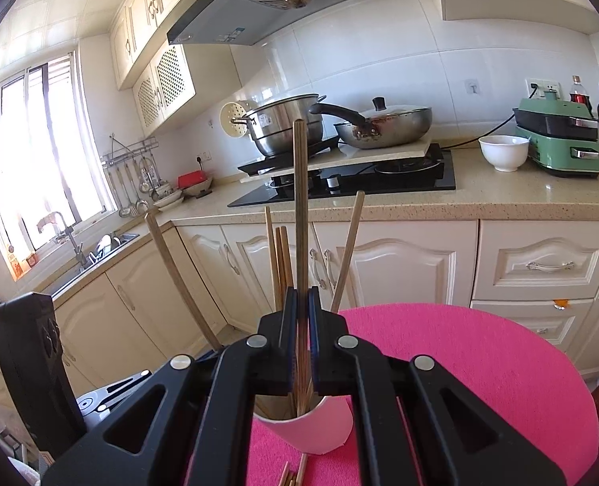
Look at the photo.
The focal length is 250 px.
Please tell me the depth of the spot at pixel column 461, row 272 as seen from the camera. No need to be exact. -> about 45 centimeters
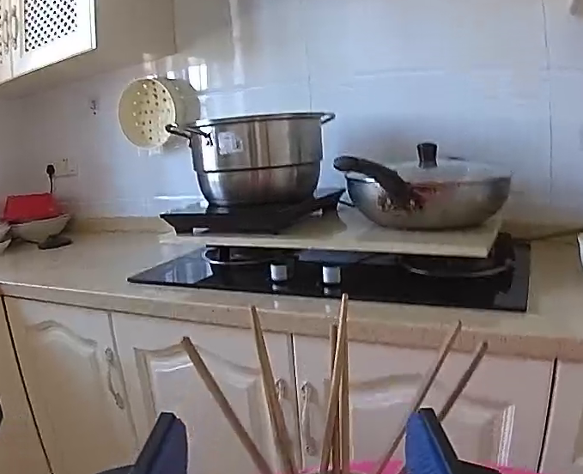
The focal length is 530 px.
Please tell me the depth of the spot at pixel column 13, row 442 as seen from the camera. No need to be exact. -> about 114 centimeters
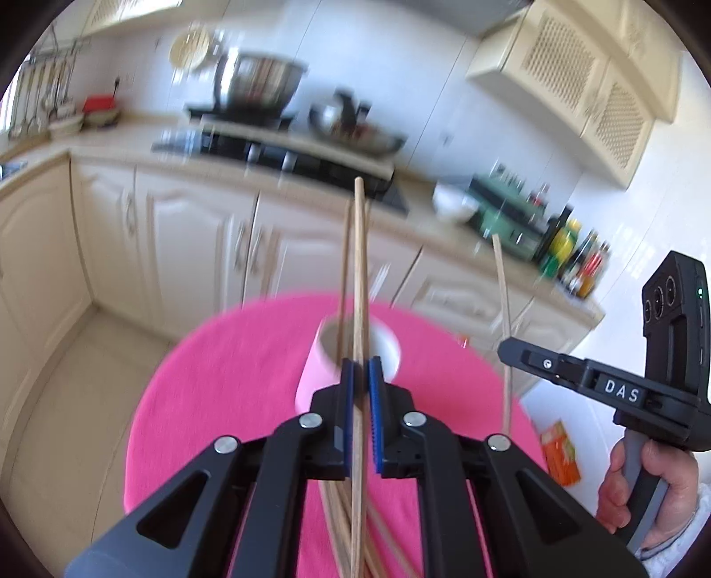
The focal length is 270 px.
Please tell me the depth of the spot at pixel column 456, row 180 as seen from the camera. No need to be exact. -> about 102 centimeters
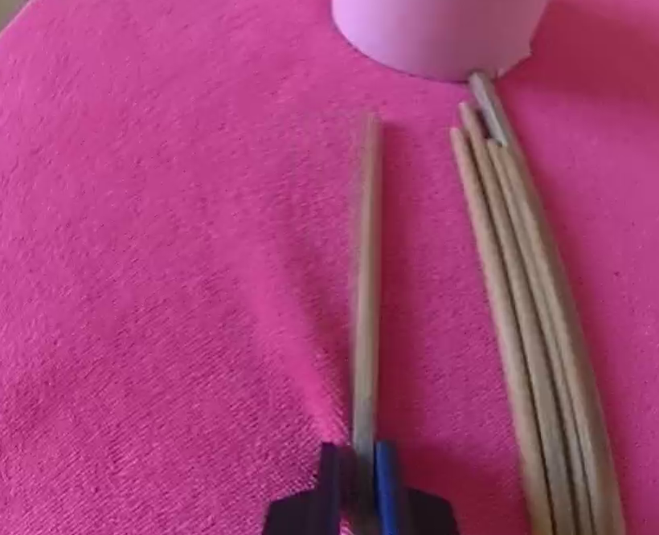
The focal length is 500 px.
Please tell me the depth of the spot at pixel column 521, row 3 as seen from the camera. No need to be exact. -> about 13 centimeters
